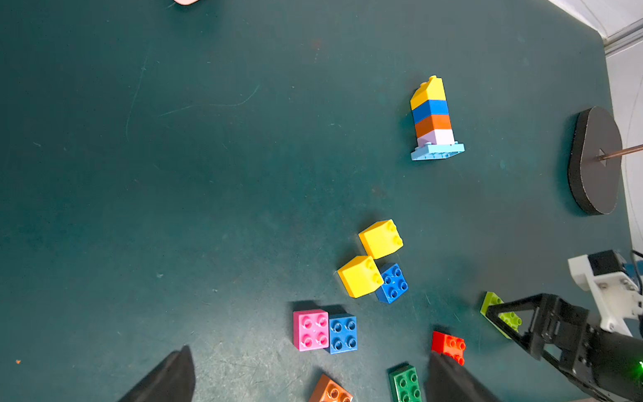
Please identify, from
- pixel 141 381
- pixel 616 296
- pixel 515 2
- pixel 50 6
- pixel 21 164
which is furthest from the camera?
pixel 515 2

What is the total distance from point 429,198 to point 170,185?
308mm

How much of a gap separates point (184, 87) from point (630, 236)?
2.685 ft

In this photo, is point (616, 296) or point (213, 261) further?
point (616, 296)

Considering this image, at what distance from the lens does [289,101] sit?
0.317 metres

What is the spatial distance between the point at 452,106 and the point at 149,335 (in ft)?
1.496

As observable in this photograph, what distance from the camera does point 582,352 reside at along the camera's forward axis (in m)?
0.279

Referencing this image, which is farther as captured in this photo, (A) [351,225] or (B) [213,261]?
(A) [351,225]

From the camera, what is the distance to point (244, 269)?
0.871ft

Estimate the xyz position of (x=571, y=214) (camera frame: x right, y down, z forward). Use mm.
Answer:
(432, 23, 499)

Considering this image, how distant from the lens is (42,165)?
8.57 inches

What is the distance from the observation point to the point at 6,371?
188 mm

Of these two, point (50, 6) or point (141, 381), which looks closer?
point (141, 381)

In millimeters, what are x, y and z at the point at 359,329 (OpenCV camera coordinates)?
(41, 133, 302)

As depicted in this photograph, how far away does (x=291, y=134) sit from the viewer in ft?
1.020

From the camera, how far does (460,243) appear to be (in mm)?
383

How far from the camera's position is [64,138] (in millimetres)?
227

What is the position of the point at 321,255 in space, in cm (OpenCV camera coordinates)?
(0.0, 5.6, 30.0)

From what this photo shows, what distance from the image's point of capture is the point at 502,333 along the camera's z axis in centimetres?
38.5

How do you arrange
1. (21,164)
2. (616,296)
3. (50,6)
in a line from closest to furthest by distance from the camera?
(21,164), (50,6), (616,296)

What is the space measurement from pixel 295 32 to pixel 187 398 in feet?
1.147

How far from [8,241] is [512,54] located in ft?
2.279

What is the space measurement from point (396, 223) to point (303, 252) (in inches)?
5.00
